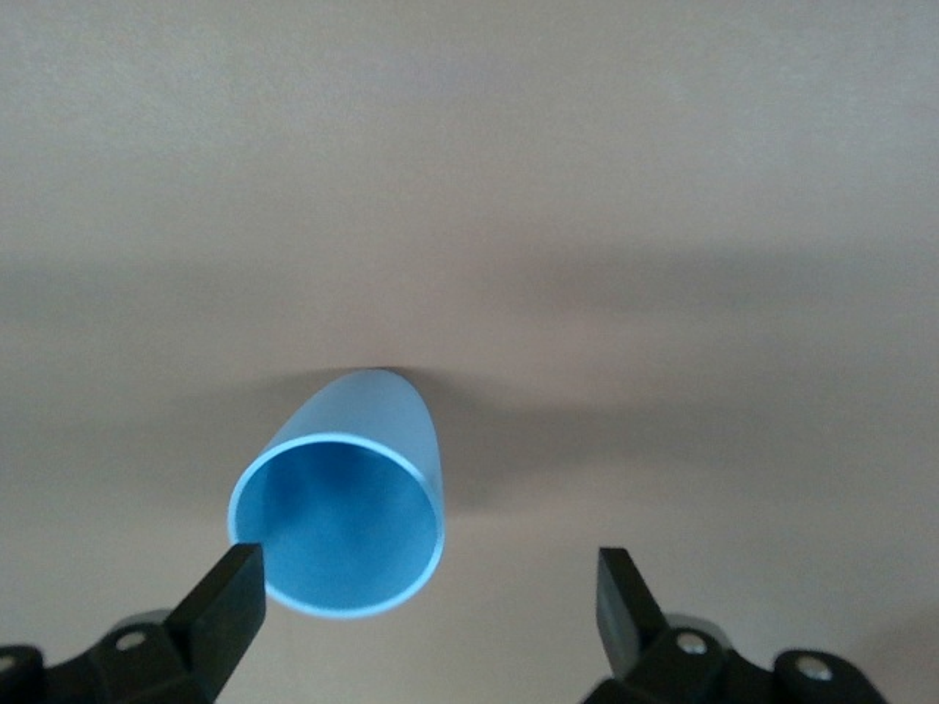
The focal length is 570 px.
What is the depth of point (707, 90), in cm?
25.8
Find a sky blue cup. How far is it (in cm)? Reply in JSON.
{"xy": [341, 497], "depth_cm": 28.0}
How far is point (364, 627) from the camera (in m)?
0.352
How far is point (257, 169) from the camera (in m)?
0.264
